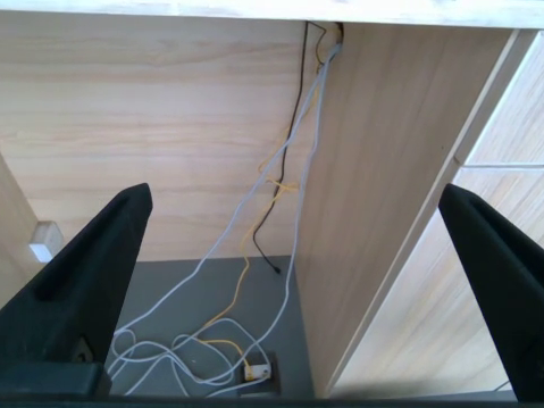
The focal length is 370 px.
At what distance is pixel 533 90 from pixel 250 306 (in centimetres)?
91.1

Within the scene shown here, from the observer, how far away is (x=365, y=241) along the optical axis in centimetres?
58.3

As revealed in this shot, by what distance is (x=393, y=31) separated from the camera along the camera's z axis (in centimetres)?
48.6

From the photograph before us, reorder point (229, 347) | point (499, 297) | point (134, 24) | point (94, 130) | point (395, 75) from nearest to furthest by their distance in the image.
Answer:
point (499, 297)
point (395, 75)
point (134, 24)
point (94, 130)
point (229, 347)

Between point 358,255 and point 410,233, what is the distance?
0.18 m

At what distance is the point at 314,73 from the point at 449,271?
0.47 metres

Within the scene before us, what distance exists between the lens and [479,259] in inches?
4.17

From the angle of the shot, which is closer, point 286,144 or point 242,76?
point 242,76

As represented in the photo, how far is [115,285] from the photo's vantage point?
0.10 meters

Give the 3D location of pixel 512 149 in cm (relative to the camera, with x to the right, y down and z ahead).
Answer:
(24.2, -5.5, 37.6)

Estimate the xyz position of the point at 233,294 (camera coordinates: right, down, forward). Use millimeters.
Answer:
(-119, 275, 1107)

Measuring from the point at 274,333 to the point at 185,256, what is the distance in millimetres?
371

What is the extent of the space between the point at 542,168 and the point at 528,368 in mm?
400

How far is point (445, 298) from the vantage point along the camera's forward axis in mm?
528

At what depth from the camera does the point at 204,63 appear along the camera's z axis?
0.74 m

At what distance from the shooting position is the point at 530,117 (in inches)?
13.79

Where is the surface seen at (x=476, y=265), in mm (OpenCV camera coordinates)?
(59, 18, 107)

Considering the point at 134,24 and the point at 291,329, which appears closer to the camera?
the point at 134,24

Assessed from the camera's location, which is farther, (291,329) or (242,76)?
(291,329)

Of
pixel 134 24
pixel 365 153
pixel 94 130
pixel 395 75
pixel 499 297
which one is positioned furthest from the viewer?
pixel 94 130

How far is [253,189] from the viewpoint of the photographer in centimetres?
98.5

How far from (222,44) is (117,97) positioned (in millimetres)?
248

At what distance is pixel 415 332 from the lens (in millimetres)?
601
